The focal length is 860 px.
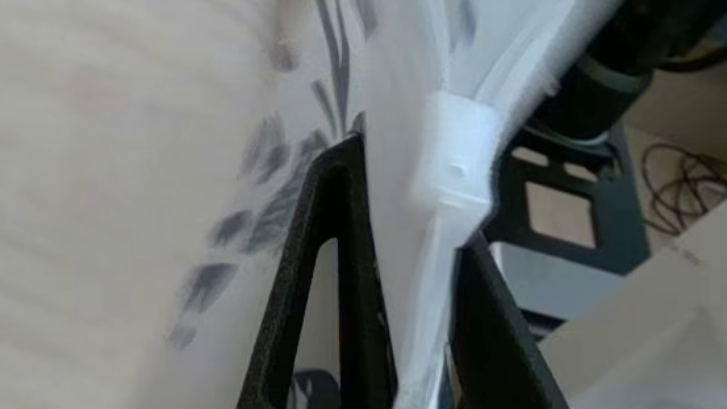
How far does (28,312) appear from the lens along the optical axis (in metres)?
0.258

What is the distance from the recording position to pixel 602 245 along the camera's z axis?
660 millimetres

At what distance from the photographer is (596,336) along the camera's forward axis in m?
0.452

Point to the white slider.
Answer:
[464, 159]

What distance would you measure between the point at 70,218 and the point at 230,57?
11.7 cm

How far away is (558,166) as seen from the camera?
2.296 ft

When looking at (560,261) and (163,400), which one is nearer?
(163,400)

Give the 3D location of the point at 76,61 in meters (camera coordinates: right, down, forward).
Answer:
(-0.113, -0.057, 0.328)

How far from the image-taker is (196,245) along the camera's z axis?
303 millimetres

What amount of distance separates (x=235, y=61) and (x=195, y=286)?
11.9cm

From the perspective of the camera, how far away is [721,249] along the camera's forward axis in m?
0.383

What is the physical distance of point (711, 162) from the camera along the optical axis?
1.968 metres

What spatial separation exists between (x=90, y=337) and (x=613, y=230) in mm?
499

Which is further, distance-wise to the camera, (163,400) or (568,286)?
(568,286)

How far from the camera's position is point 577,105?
66.9 cm

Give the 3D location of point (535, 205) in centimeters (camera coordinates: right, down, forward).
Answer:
(13.0, 0.0, 66.4)

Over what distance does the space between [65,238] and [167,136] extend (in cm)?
6.5
